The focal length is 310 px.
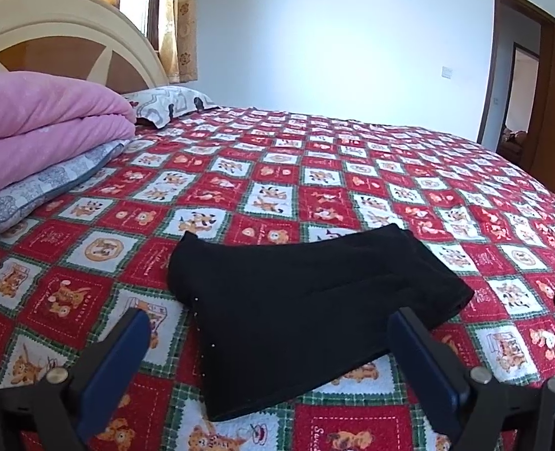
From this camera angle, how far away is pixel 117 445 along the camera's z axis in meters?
0.16

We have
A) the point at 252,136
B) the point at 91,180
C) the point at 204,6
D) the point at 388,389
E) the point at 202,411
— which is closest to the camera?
the point at 202,411

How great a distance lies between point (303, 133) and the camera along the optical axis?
100.9 centimetres

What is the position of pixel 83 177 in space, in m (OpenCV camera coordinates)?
(-0.389, -0.096, 0.523)

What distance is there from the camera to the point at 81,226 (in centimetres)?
37.9

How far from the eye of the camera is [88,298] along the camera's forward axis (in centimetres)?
27.1

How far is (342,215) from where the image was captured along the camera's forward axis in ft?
1.60

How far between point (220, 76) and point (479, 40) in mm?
2273

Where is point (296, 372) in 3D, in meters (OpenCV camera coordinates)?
(0.015, 0.111, 0.214)

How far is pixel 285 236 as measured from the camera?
1.355ft

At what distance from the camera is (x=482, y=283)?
362 mm

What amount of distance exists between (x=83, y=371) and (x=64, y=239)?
36.7 centimetres

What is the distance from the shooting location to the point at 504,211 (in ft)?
1.92

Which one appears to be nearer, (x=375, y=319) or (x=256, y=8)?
(x=375, y=319)

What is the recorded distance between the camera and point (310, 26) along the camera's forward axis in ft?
6.53

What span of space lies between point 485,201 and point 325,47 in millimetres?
1961

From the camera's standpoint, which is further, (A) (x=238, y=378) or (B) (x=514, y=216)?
(B) (x=514, y=216)

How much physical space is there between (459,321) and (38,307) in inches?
18.34

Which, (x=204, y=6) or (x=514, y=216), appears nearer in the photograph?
(x=514, y=216)

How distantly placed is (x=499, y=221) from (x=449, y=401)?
2.122 feet

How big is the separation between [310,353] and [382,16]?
254.1cm

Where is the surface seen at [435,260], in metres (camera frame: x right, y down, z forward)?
(0.194, 0.043, 0.339)

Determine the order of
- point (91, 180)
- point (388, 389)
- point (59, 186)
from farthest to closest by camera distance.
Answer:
point (91, 180) > point (59, 186) > point (388, 389)
